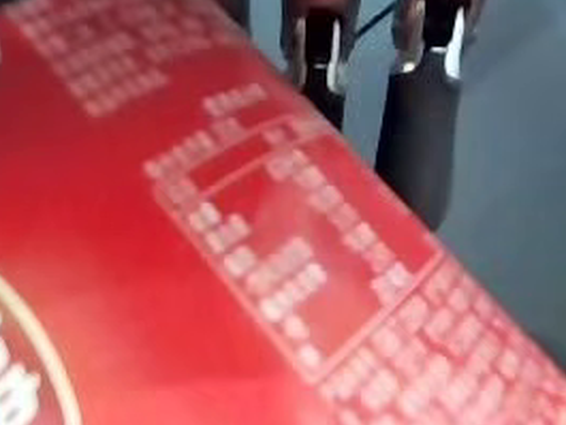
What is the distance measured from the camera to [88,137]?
74mm

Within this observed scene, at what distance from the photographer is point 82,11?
3.25 inches

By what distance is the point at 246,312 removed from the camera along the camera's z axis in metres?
0.07

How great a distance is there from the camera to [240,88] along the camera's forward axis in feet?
0.28

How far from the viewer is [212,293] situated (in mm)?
71

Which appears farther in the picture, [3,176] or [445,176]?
[445,176]

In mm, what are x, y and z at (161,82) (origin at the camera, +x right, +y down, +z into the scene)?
(-15, -16, 80)

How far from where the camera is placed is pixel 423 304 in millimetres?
78

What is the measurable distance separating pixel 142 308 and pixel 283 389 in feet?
0.05

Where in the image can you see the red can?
(250, 364)

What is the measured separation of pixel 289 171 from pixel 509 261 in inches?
7.75

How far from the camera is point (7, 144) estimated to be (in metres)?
0.07

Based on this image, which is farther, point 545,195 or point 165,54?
point 545,195

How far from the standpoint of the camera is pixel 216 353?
0.07m

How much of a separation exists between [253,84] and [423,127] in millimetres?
43

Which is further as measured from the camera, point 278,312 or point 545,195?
point 545,195

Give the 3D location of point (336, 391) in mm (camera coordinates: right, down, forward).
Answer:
(5, 18, 70)
